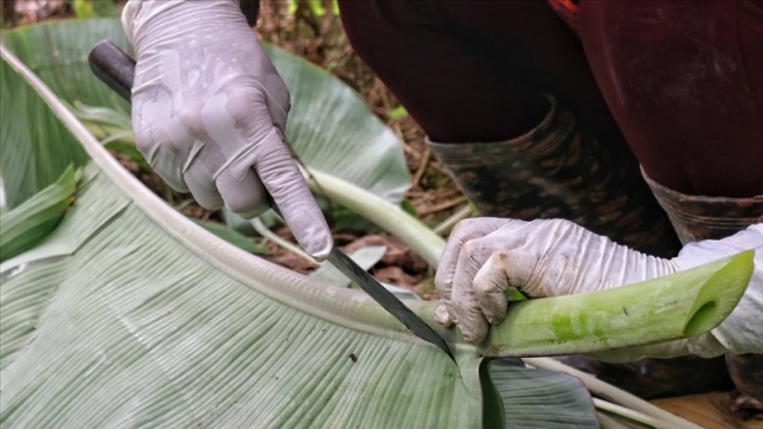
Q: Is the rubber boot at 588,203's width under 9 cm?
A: no
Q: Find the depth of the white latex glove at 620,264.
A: about 71.4 cm
